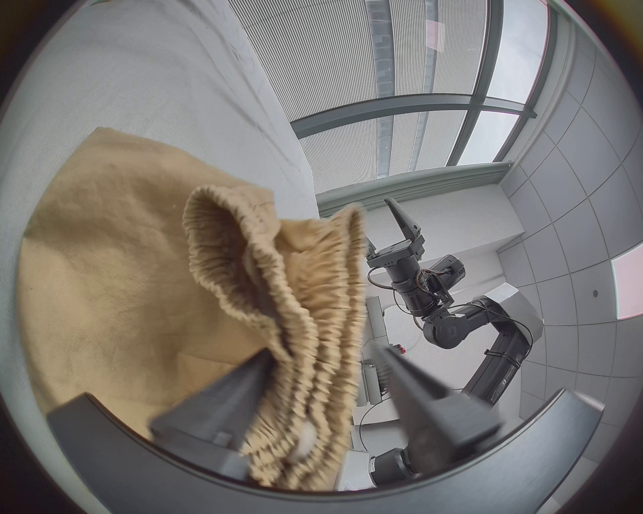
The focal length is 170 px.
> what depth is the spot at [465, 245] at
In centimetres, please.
166.9 centimetres
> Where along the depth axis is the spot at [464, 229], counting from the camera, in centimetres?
169.6 centimetres
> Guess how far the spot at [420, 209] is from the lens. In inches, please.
72.2 inches
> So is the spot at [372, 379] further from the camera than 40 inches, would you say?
yep
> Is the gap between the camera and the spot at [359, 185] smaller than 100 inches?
yep
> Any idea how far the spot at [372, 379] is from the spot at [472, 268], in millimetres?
1980 millimetres
